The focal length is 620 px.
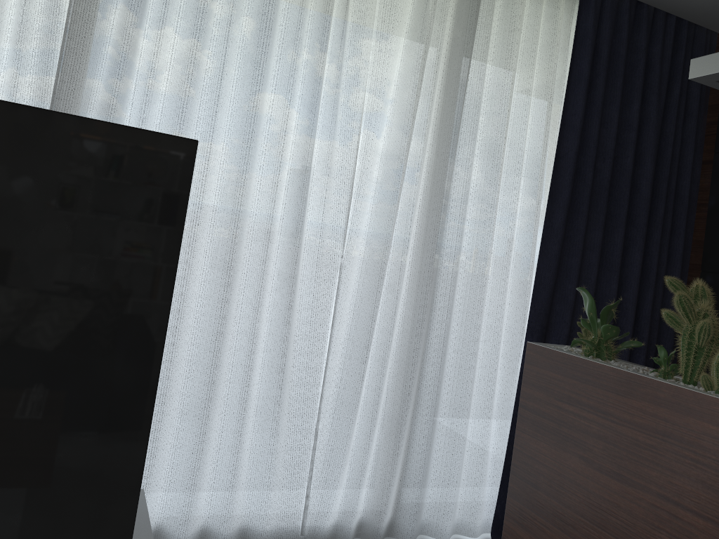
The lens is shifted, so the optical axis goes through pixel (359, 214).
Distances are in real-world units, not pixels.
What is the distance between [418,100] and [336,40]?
41 cm

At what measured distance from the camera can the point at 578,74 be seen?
2.86 metres

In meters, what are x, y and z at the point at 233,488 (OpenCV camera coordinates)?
(-0.46, 1.00, 2.27)

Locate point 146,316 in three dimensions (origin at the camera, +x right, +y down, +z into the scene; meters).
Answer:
(-0.31, 0.15, 0.91)

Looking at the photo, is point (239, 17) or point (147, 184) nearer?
point (147, 184)

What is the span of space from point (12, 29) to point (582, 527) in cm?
227

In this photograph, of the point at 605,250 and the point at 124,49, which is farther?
the point at 605,250

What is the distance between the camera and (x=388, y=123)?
102 inches

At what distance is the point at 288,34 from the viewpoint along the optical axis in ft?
7.86

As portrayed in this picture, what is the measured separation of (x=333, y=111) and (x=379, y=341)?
0.95 m

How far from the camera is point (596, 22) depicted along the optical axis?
287 cm

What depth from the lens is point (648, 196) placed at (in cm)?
298

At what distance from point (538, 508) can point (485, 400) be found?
0.97 meters

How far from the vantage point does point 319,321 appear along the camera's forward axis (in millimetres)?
2418

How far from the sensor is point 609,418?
1.59 m

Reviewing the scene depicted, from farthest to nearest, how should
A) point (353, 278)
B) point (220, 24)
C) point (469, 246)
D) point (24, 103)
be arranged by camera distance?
1. point (469, 246)
2. point (353, 278)
3. point (220, 24)
4. point (24, 103)

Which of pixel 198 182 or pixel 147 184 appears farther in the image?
pixel 198 182

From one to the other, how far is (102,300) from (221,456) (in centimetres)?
162

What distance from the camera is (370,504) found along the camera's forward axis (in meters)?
2.53

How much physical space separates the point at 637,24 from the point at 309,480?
2.58 m

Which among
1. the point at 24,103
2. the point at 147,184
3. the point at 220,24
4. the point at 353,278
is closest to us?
the point at 147,184

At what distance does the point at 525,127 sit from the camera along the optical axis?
280 cm

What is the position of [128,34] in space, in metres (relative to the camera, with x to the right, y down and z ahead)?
(-0.77, -0.61, 2.08)
